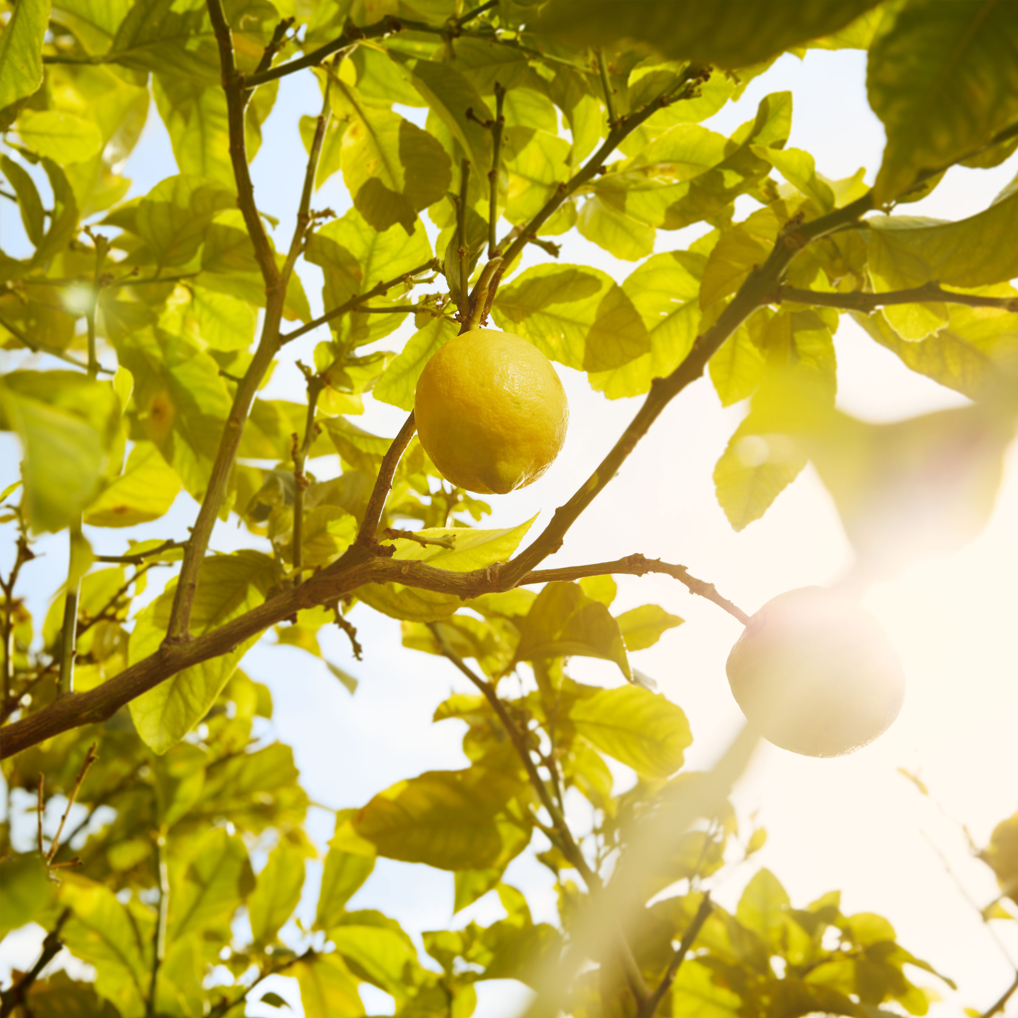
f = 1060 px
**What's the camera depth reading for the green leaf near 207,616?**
approximately 0.565 metres

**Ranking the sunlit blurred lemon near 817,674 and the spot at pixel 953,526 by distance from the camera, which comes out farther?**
the sunlit blurred lemon near 817,674

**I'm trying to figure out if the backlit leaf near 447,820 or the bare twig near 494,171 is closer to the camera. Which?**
the bare twig

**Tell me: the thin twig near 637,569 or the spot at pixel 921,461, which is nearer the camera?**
the spot at pixel 921,461

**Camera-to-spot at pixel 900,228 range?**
approximately 0.425 metres

